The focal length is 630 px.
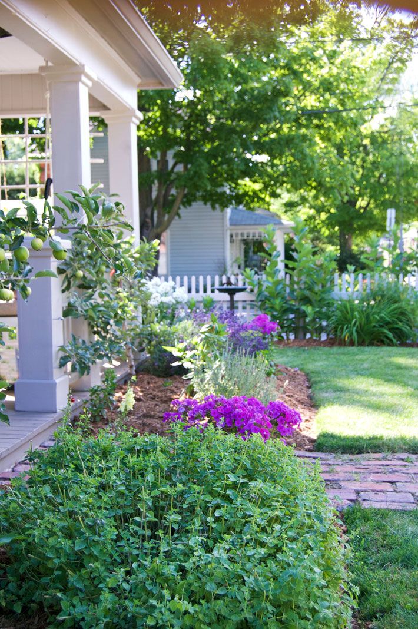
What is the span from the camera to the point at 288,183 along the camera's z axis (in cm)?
1590

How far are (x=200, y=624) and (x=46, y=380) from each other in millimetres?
2805

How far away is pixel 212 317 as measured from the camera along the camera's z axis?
552 centimetres

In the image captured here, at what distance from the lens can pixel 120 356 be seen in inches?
196

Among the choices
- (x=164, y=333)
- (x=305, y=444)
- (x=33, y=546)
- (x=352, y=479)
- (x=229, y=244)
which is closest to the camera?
(x=33, y=546)

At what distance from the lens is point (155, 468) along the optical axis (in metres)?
2.46

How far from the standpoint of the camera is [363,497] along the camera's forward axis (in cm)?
324

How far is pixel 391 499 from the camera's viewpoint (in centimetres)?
324

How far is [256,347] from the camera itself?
625 centimetres

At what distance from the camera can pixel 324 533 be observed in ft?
7.40

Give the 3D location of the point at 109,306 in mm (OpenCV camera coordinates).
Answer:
(-778, -62, 4918)

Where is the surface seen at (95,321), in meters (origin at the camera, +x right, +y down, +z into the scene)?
(-0.87, 0.06, 4.80)

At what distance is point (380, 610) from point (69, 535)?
1122mm

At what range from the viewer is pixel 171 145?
15.1 metres

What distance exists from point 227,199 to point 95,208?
13.5 meters

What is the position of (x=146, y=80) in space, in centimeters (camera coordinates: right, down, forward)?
(-70, -263, 704)

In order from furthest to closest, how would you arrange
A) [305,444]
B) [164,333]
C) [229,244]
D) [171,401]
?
[229,244]
[164,333]
[171,401]
[305,444]

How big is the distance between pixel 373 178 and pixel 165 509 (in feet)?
73.4

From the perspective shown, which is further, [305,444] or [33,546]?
[305,444]

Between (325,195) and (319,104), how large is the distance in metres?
2.51

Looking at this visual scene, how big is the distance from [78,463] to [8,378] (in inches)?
97.8

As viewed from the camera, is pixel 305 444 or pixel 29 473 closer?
pixel 29 473

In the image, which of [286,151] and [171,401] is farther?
[286,151]
